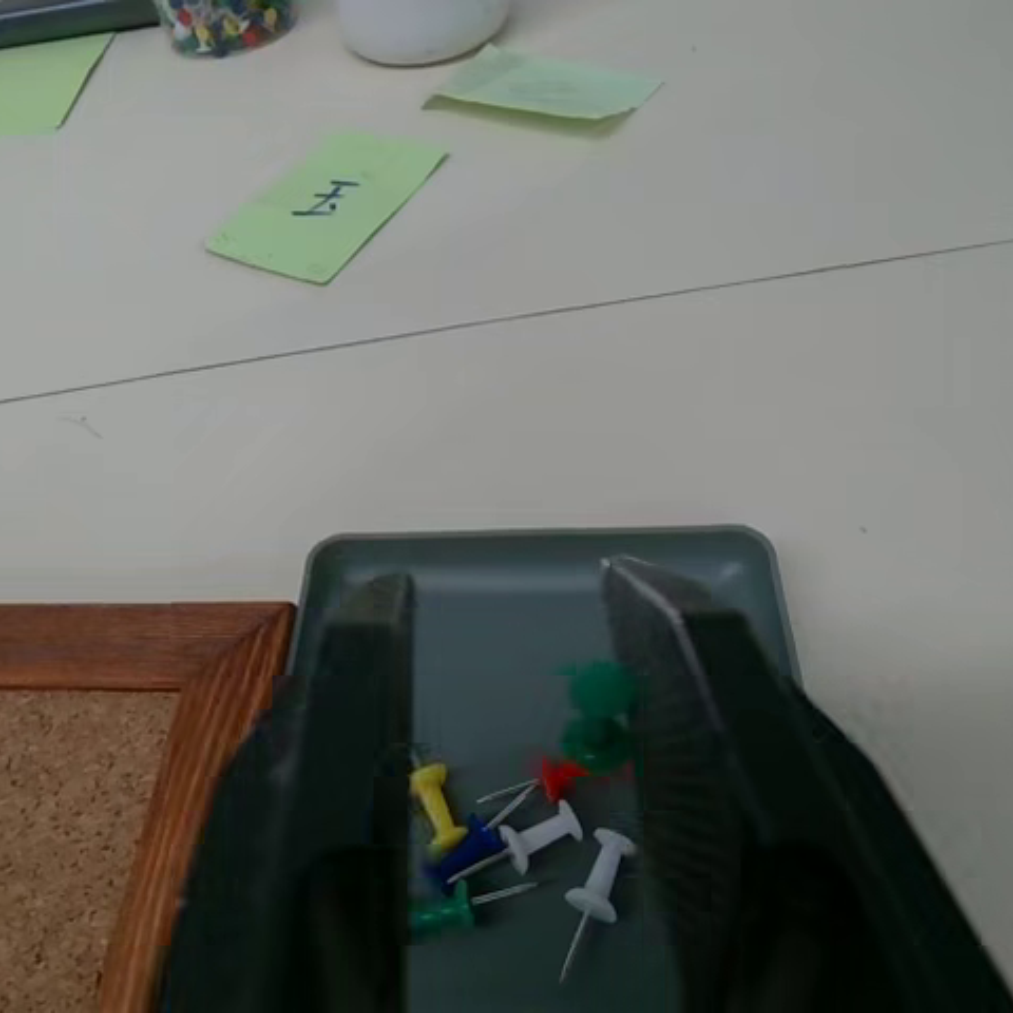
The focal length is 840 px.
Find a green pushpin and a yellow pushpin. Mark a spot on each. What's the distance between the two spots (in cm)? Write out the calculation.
Green pushpin: pixel (452, 912), depth ~ 14.3 cm
Yellow pushpin: pixel (433, 781), depth ~ 15.3 cm
Gap in the image plane ~ 1.9 cm
Depth gap = 15.3 - 14.3 = 1.0 cm
Straight-line distance = sqrt(gap in the image plane**2 + depth gap**2) = sqrt(1.9**2 + 1.0**2) = 2.1 cm
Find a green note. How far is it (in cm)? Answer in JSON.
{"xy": [321, 212], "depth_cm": 28.1}
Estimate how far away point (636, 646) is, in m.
0.087
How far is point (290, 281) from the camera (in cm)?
26.0
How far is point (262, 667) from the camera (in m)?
0.161
